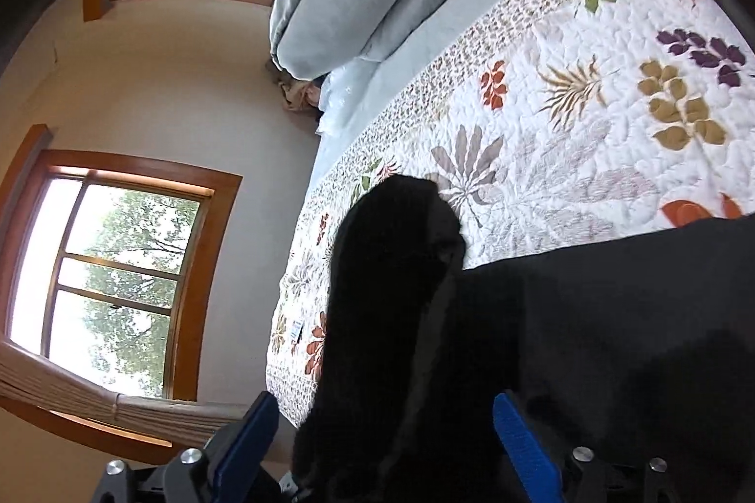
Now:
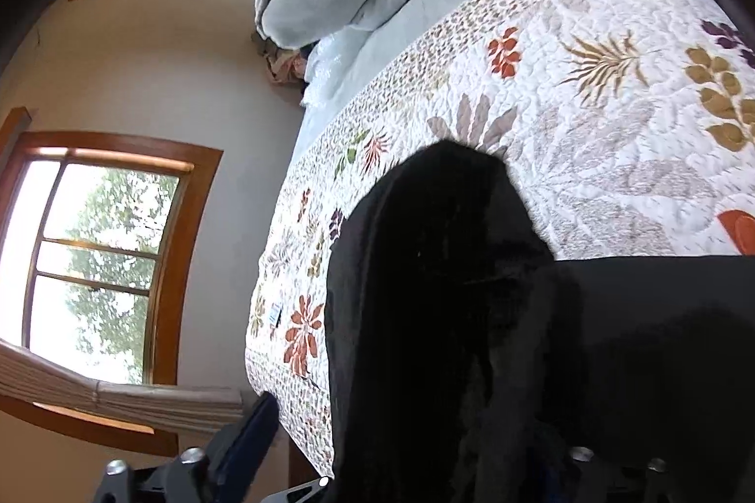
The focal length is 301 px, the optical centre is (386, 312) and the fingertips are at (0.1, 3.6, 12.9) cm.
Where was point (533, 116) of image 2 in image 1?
[516, 143]
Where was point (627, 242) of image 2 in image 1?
[586, 241]
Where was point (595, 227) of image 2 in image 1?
[561, 232]
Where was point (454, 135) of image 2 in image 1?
[453, 163]
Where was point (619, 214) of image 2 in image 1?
[580, 219]
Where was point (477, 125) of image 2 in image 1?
[471, 154]
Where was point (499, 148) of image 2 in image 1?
[488, 173]
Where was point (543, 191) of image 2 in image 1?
[522, 207]
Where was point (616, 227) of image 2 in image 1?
[577, 230]
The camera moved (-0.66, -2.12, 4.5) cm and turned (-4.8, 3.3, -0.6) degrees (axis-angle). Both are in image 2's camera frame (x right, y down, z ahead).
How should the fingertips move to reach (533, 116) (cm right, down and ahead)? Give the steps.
Same point in image 1: (516, 143)
Lens distortion: too large to triangulate
Depth ≈ 18.1 cm
Right of the camera ≈ 11.8 cm
Down from the camera ≈ -15.7 cm
From the fingertips = (right, down, depth) - fingertips = (11.8, -15.7, 18.1) - (0.1, 3.6, 12.9) = (11.7, -19.3, 5.2) cm
Between the fingers? no
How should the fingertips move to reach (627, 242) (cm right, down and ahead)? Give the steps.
Same point in image 1: (586, 241)
Lens distortion: too large to triangulate
Depth ≈ 12.0 cm
Right of the camera ≈ 13.0 cm
Down from the camera ≈ -3.8 cm
From the fingertips = (right, down, depth) - fingertips = (13.0, -3.8, 12.0) - (0.1, 3.6, 12.9) = (12.9, -7.4, -0.9) cm
Between the fingers? no
